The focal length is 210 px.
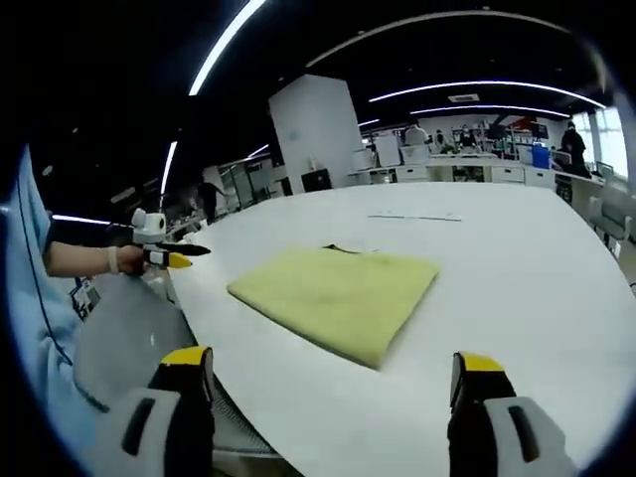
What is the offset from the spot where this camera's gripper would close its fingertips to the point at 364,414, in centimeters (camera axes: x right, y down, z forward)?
(1.9, 8.2, 1.1)

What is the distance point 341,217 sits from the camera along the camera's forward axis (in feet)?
2.355

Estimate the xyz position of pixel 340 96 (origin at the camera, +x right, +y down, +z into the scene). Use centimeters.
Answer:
(19.5, -268.9, 283.9)

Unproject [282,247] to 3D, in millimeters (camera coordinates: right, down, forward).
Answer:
(-128, -17, 571)

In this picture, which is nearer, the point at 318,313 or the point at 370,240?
the point at 318,313

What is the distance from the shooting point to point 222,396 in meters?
0.175

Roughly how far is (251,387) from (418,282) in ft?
0.839

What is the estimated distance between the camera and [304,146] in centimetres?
295.9

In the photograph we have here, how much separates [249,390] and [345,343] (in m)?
0.121

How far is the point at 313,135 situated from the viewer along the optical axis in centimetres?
281.9

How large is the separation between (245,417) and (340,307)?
18.7 centimetres

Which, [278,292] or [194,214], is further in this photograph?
[194,214]

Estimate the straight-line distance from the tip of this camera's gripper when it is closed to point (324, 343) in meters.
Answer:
0.114

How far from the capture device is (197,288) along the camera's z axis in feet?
1.496

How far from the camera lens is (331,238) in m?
0.545

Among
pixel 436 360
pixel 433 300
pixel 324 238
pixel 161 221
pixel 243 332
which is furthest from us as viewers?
pixel 324 238

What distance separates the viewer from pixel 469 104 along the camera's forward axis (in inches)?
155.20

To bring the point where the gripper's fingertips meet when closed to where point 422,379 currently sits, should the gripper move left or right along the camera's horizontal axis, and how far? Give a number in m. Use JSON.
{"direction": "right", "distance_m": 0.075}

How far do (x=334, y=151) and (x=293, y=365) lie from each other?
10.622 feet

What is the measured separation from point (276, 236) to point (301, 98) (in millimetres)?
3032

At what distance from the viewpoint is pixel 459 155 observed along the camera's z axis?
3.823 m

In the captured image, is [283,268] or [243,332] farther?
[283,268]

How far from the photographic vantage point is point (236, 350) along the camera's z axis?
0.243 meters

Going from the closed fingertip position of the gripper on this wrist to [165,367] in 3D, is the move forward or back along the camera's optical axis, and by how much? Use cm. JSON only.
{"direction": "back", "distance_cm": 6.4}

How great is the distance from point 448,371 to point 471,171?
5081mm

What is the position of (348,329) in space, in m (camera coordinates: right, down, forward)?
(0.023, 0.090, 0.239)

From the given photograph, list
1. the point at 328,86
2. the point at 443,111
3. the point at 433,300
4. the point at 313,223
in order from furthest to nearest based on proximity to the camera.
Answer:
the point at 443,111, the point at 328,86, the point at 313,223, the point at 433,300
